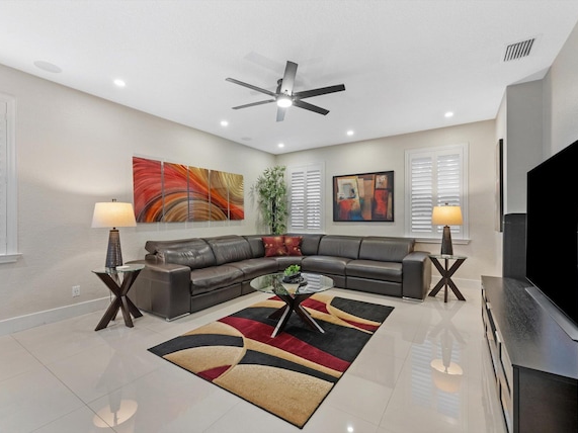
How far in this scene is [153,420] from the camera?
1.66m

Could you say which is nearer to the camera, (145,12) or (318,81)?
(145,12)

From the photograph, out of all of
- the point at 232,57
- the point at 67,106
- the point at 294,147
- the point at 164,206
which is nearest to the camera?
the point at 232,57

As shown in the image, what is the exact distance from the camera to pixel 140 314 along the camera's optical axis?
10.9 ft

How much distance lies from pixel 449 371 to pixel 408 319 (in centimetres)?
106

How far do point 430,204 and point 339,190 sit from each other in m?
1.83

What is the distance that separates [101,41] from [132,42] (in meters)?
0.27

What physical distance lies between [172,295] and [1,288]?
1690 mm

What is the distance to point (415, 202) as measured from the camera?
4799 mm

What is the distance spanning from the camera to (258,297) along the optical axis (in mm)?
4045

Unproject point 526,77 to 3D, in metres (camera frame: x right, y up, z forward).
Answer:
(2.68, 1.56, 2.80)

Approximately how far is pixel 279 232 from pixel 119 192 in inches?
131

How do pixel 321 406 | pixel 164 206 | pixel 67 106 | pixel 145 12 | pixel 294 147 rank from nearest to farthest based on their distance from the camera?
1. pixel 321 406
2. pixel 145 12
3. pixel 67 106
4. pixel 164 206
5. pixel 294 147

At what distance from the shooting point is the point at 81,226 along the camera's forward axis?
344cm

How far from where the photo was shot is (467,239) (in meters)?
4.33

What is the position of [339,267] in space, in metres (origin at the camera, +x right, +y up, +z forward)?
(0.89, -0.89, 4.44)

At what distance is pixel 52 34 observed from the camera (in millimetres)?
2364

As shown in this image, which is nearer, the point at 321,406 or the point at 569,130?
the point at 321,406

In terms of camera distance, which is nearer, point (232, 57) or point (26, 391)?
point (26, 391)

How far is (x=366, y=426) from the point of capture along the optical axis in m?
1.56

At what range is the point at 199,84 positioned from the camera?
316 centimetres

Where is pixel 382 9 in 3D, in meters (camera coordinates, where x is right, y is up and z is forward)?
(0.72, 1.58, 1.95)

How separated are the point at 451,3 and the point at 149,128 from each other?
4079 mm
